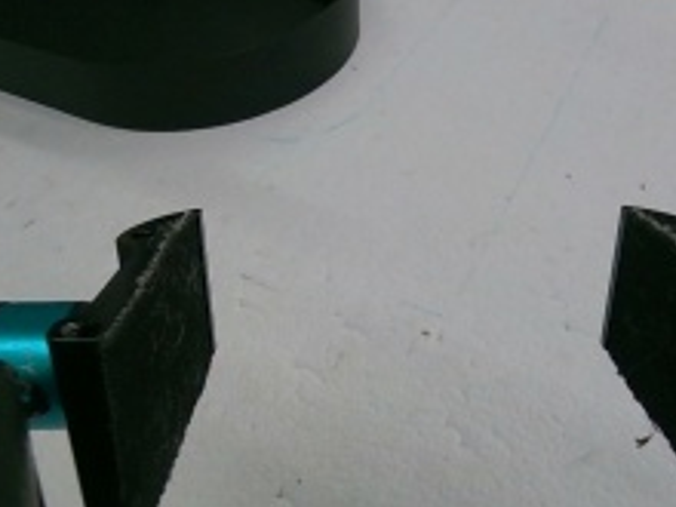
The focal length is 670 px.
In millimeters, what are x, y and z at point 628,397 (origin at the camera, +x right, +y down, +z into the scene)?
(78, 39, 176)

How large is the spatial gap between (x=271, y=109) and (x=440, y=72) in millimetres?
75

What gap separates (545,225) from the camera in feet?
0.730

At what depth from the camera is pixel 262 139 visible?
264 millimetres

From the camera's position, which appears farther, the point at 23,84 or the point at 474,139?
the point at 23,84

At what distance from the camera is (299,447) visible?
0.171 meters

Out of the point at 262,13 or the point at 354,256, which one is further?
the point at 262,13

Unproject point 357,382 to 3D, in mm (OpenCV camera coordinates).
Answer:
(6, 36, 184)

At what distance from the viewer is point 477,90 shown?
280 mm

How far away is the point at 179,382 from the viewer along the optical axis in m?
0.097

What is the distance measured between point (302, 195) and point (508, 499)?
0.127 m

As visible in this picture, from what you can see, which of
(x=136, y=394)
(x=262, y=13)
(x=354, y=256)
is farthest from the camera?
(x=262, y=13)

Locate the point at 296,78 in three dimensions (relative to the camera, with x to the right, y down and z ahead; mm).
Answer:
(-16, -70, 274)

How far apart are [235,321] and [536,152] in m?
0.130

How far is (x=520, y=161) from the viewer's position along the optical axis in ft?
0.810

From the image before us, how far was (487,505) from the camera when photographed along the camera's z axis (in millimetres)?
157

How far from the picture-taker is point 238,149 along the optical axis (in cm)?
26.1

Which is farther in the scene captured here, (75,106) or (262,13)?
(262,13)

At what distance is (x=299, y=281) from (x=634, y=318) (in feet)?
0.405

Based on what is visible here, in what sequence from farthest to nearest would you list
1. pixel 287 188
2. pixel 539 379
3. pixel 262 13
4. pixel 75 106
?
1. pixel 262 13
2. pixel 75 106
3. pixel 287 188
4. pixel 539 379

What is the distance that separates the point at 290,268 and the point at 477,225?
0.064m

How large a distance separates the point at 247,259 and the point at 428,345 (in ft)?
0.220

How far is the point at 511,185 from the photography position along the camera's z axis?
23.7cm
